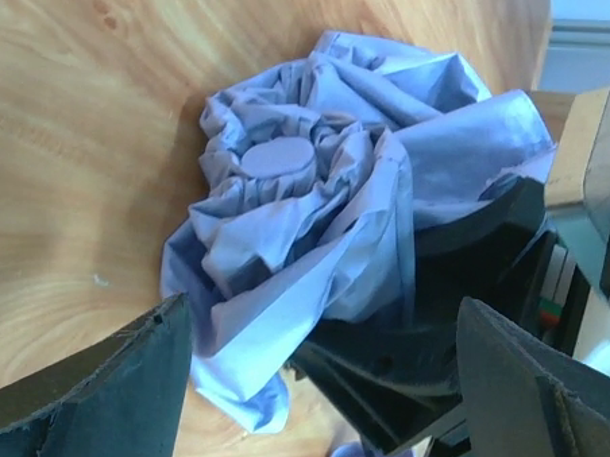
Compute the depth of the surface at (3, 324) in camera coordinates. Reply in plain English.
The distance between the camera and the surface at (3, 324) comes out to 15.1 cm.
Which would the camera see as farther away: the surface at (257, 190) or the surface at (576, 66)? Reply in plain English.
When the surface at (257, 190) and the surface at (576, 66) are compared by camera distance, the farther is the surface at (576, 66).
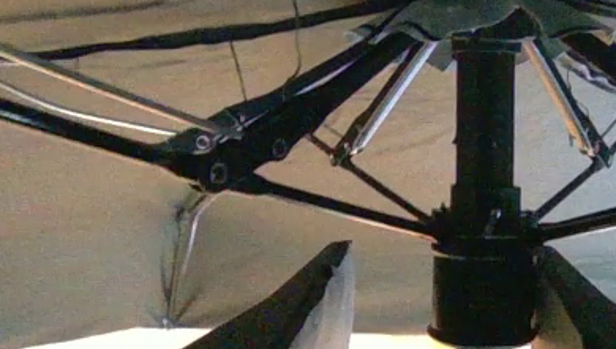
Compute the depth of the surface at (520, 296) in camera coordinates. Reply in plain English.
The distance between the camera and the surface at (520, 296) comes out to 13.9 cm.
Which would the camera see as farther away: the surface at (462, 261) or the surface at (318, 308)? Reply in plain English.
When the surface at (462, 261) and the surface at (318, 308) are compared by camera distance, the farther is the surface at (462, 261).
